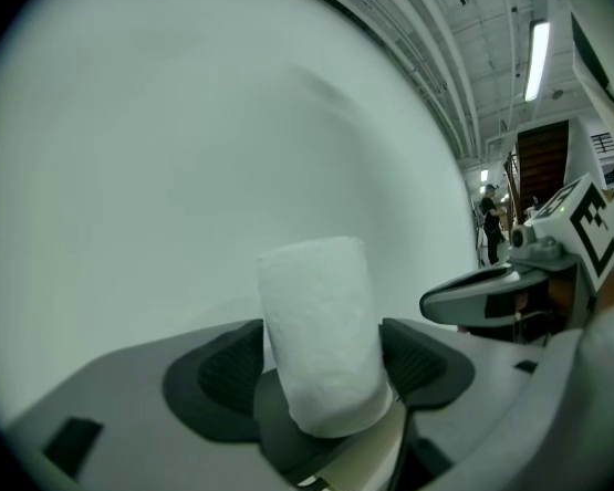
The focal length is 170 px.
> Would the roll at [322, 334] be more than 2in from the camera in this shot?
yep
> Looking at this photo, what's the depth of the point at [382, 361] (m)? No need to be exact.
approx. 0.07m
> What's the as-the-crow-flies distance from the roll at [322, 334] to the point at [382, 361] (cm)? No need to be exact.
approx. 4cm
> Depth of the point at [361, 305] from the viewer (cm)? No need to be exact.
approx. 7cm
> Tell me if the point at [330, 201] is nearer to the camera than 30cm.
yep
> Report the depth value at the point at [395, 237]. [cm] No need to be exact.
approx. 28cm
